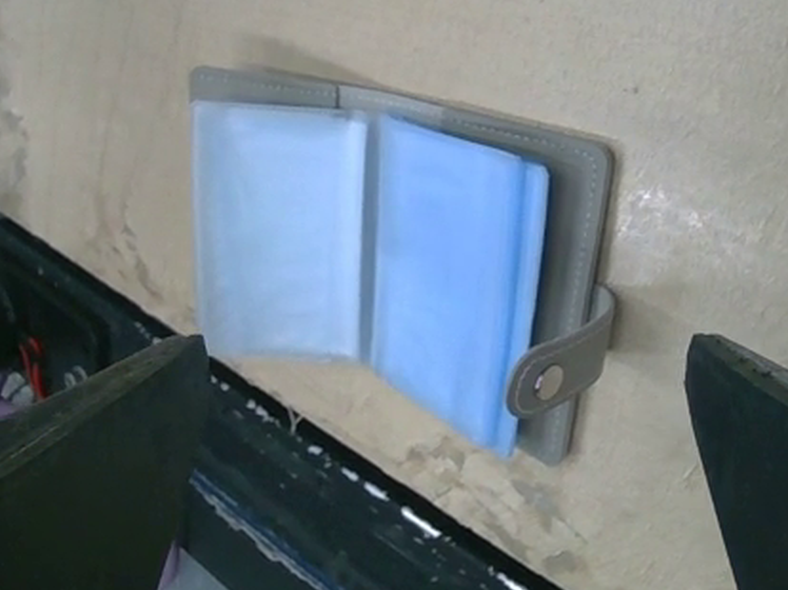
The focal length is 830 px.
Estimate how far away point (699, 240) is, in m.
0.219
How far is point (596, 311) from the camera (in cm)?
24.1
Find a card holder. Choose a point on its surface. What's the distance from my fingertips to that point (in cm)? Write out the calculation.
Where the fingertips would meet: pixel (442, 363), depth ≈ 14.8 cm
Card holder: pixel (480, 214), depth ≈ 24.4 cm
Ahead = object depth - fingertip depth = 24.4 - 14.8 = 9.6 cm
Right of the fingertips ≈ 1.0 cm
Down from the fingertips ≈ -2.7 cm
Distance = √(ahead² + right² + down²) = √(9.6² + 1.0² + (-2.7)²) = 10.0 cm
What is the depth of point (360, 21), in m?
0.277
